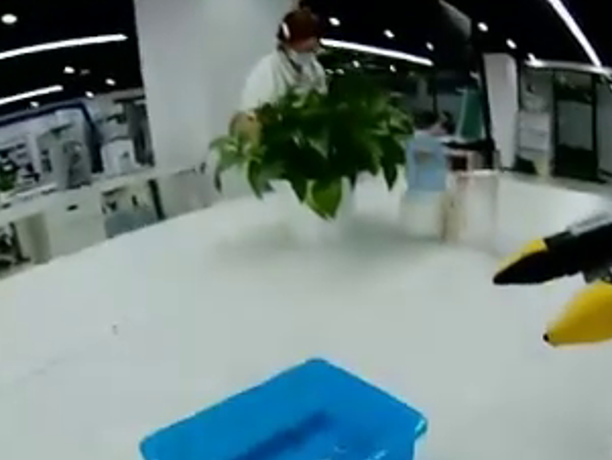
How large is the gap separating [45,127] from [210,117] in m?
3.149

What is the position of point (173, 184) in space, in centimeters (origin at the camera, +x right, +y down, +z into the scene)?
(-102.2, -38.9, 327.3)

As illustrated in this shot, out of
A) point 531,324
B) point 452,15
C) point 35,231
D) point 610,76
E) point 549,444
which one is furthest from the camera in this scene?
point 610,76

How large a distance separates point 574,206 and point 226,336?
1152mm

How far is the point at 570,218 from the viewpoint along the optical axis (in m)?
0.989

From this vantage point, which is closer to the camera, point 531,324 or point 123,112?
point 531,324

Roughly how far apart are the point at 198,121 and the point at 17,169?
10.088 ft

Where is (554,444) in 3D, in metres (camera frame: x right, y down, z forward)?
(0.210, 0.162, 0.279)

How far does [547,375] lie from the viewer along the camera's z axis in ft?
1.220

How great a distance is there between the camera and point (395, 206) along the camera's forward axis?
1.122 metres

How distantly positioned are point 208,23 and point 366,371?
2.845 metres

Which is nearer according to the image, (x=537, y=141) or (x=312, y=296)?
(x=312, y=296)

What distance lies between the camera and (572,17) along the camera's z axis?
11.651ft

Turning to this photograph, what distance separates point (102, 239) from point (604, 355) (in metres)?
2.610

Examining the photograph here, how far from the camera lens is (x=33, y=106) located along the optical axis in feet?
14.337

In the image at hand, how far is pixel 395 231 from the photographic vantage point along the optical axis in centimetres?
90.1

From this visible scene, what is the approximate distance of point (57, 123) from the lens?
4.629 m

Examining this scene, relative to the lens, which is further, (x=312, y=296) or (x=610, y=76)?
(x=610, y=76)

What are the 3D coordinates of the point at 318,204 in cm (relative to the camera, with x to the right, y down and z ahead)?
(2.2, -4.6, 76.9)

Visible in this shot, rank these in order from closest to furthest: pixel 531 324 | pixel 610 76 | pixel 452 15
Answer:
1. pixel 531 324
2. pixel 452 15
3. pixel 610 76

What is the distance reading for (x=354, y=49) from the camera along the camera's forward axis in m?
4.590

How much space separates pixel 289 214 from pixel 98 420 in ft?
2.644

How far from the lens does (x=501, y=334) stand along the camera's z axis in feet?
1.496
